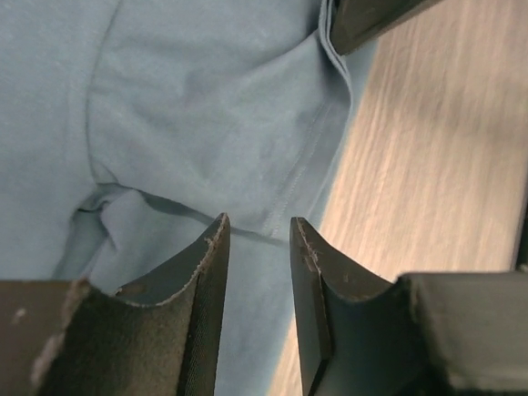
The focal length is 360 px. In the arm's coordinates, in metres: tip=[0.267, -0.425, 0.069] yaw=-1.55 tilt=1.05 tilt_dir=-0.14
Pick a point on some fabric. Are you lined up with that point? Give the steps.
Fabric: at (163, 95)
Going straight down, the gripper lands at: (242, 225)
Error right in the picture ≈ -0.043 m
Error up in the picture ≈ 0.065 m
Picture right, in the arm's axes = (cos(yaw), sin(yaw)) = (cos(-1.55), sin(-1.55)) = (0.021, -1.000)
Picture up, in the arm's axes = (-sin(yaw), cos(yaw)) = (1.000, 0.021)
Move = error right * picture right + error up * picture up = -0.043 * (0.021, -1.000) + 0.065 * (1.000, 0.021) = (0.064, 0.044) m
Target = tip + move = (0.267, -0.425) + (0.064, 0.044) = (0.331, -0.381) m
Distance to move = sqrt(0.064^2 + 0.044^2) = 0.078 m
Lined up (within 0.02 m)? 0.078 >= 0.02, so no
